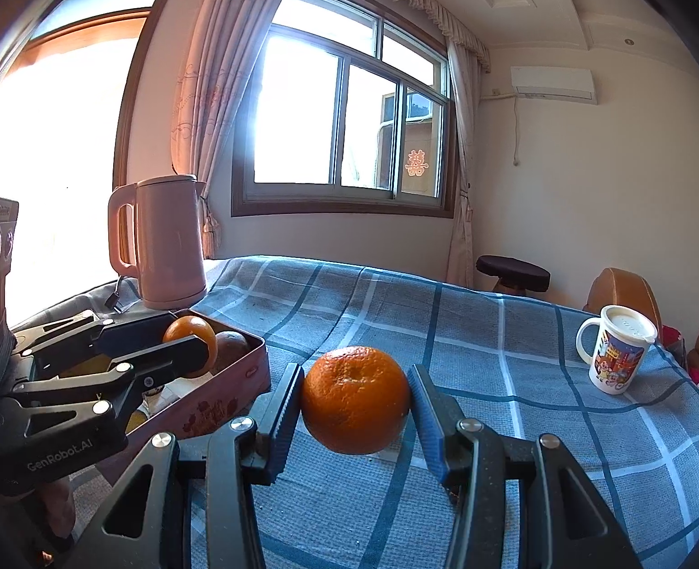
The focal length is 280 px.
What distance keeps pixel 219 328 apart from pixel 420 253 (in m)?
1.970

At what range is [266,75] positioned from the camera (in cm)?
108.0

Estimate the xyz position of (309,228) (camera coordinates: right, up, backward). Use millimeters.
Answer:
(-209, 294, -1426)

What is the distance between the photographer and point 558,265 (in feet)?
6.009

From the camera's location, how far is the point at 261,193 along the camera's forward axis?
125.3cm

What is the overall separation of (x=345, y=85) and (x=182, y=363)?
173.9 centimetres

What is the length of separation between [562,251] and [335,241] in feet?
6.034

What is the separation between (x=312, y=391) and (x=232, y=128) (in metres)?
1.275

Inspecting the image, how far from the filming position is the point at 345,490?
0.506 ft

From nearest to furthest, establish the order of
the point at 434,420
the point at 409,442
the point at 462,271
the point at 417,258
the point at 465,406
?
the point at 434,420, the point at 409,442, the point at 465,406, the point at 417,258, the point at 462,271

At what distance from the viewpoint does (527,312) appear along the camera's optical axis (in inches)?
14.24

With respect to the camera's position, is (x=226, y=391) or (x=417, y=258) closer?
(x=226, y=391)

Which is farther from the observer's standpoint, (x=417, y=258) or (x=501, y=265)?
(x=417, y=258)

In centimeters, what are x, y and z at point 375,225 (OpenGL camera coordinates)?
(16.0, 37.4, -172.4)

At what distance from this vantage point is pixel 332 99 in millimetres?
1373

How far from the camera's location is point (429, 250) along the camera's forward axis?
217.0cm

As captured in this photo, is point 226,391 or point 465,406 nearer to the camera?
point 226,391

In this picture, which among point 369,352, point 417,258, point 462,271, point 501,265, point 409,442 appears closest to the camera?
point 369,352

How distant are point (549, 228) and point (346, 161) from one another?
1.723 meters

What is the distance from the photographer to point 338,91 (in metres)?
1.353

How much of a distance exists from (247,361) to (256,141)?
1207mm

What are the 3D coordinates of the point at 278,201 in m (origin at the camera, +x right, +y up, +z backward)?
(-0.343, 0.398, -1.270)

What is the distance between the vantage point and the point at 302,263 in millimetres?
503
